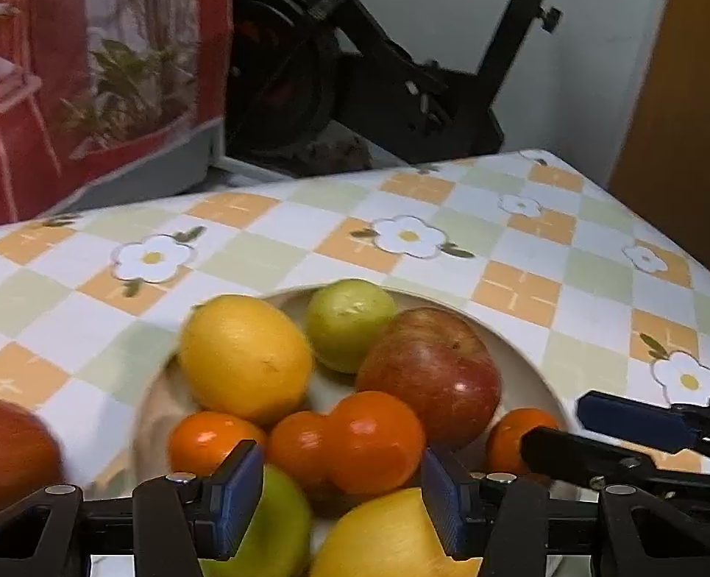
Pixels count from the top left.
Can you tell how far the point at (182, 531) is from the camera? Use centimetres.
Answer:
7.9
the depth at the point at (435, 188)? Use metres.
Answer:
0.467
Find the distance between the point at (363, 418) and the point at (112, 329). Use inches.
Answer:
7.2
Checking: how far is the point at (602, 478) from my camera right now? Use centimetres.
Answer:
17.2
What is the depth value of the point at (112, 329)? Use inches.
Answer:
11.6
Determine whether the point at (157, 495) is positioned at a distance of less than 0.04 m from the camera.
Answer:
no
